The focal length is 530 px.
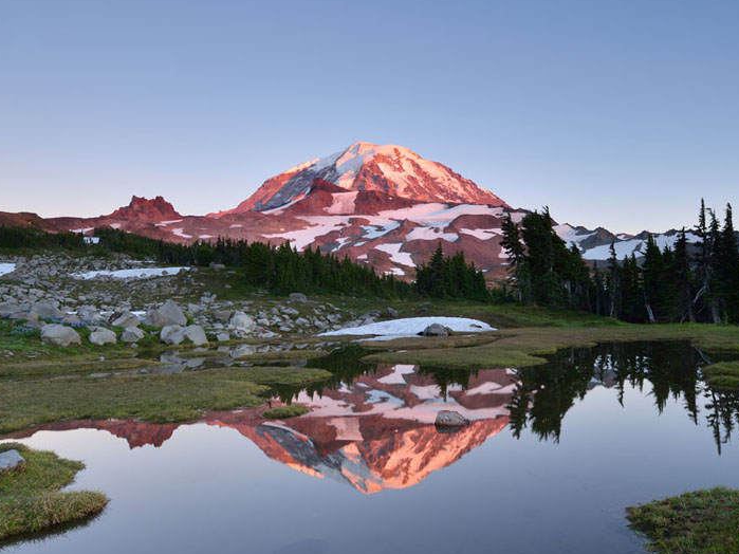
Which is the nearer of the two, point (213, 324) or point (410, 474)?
point (410, 474)

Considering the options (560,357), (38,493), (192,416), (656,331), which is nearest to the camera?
(38,493)

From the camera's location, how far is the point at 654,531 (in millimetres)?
10508

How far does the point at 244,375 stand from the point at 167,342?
26.1 meters

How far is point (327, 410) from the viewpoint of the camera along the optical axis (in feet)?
81.4

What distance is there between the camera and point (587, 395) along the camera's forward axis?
26.8 metres

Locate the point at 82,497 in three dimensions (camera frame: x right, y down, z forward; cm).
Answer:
(-691, 542, 1372)

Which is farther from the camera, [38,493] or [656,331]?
[656,331]

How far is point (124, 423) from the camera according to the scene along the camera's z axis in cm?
2289

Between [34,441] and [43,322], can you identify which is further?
[43,322]

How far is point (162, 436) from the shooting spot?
2090 centimetres

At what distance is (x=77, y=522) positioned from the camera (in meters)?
12.9

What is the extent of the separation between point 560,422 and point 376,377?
1534 centimetres

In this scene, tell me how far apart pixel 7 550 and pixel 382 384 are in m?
22.3

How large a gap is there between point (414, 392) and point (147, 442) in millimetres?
13900

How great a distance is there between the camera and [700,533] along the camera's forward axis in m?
9.85

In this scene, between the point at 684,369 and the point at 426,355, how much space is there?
20.0m

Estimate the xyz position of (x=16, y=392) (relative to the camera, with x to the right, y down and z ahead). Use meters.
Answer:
(-17.34, 5.82, 28.38)

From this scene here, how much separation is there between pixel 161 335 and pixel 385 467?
48.0 meters

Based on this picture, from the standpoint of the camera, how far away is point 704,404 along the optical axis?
914 inches

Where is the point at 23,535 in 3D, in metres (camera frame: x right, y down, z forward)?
(-7.37, 5.60, 12.23)

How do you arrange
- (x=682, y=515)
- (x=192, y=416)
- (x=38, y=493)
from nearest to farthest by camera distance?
(x=682, y=515) → (x=38, y=493) → (x=192, y=416)

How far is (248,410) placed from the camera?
81.8 feet
